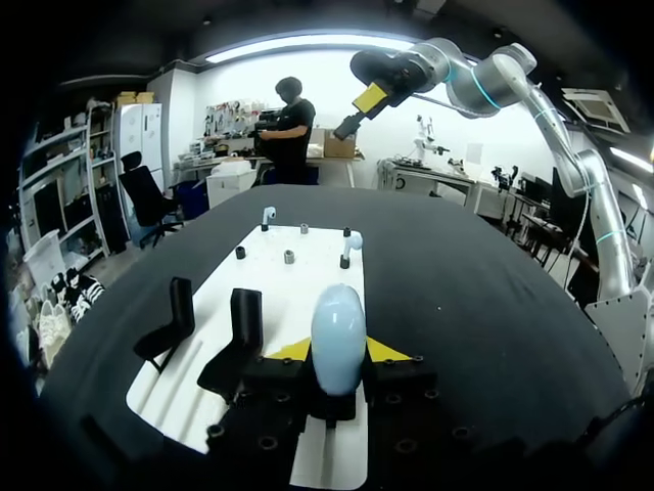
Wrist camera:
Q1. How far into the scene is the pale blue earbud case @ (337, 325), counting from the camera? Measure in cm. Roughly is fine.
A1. 9cm.

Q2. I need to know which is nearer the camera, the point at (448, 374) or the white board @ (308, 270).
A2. The point at (448, 374).

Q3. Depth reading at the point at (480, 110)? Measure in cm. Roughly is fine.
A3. 28cm.

